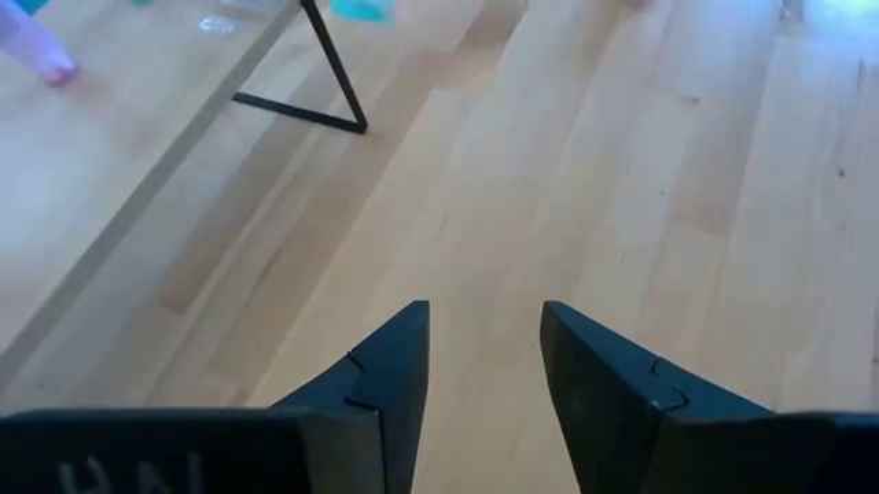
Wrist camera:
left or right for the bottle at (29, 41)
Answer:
left
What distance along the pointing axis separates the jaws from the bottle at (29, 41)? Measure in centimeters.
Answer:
19.7
